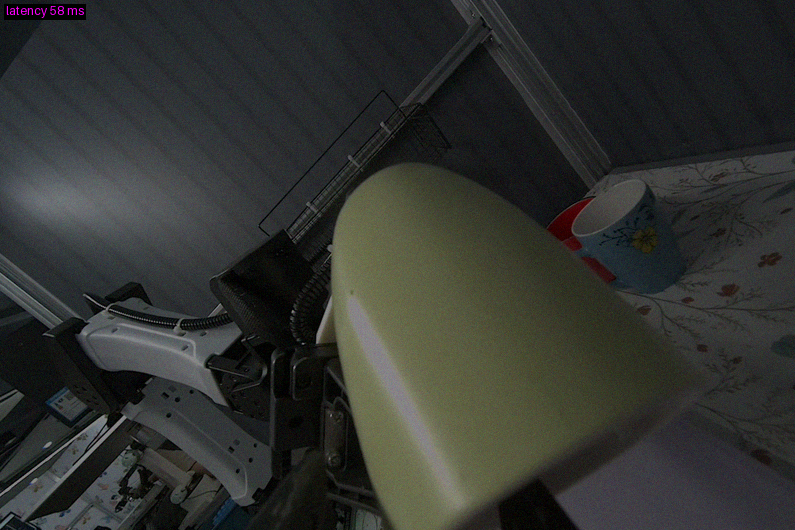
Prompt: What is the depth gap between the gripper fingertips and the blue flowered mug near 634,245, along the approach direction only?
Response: 0.256 meters

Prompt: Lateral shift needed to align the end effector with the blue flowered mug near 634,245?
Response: right by 0.231 meters

